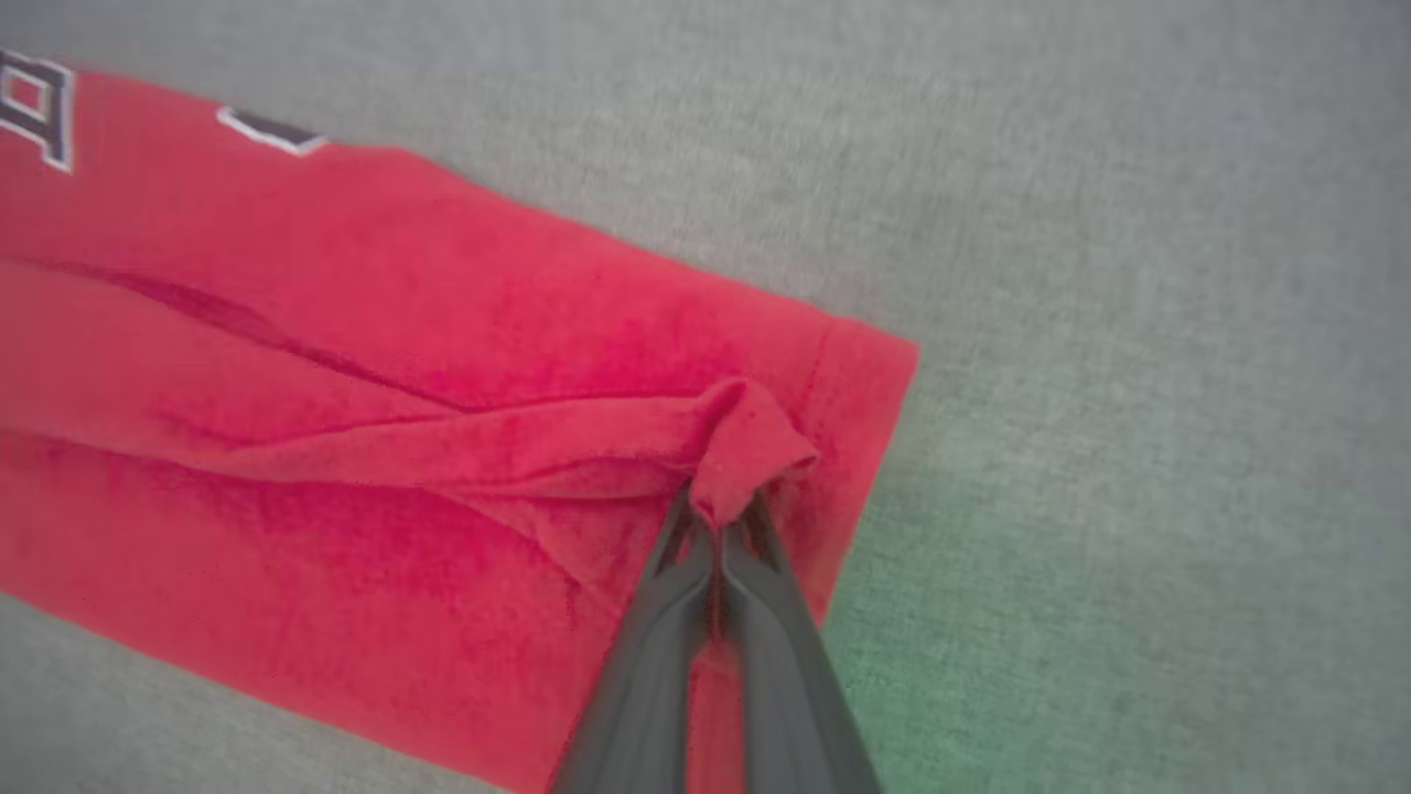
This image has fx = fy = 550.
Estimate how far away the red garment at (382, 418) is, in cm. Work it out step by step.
True size: about 13.0 cm
Edges: (277, 703), (470, 184)
Size in the image = sqrt((470 - 277)^2 + (703 - 184)^2) = 554 px
Depth = focal length * true size / size in the image = 550 * 13.0 / 554 = 12.9 cm
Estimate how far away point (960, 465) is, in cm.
12.1
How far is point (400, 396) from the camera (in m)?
0.122
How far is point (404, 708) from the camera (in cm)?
11.8
